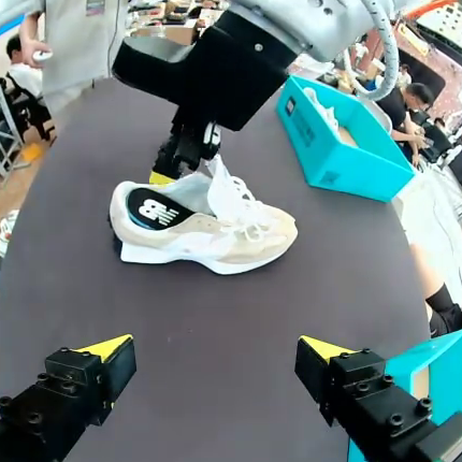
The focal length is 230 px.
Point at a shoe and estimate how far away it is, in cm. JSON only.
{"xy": [204, 219], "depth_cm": 26.3}
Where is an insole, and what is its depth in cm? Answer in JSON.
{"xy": [152, 208], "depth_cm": 28.6}
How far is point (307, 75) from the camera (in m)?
1.506
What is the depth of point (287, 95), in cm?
51.9
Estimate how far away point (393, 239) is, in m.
0.465
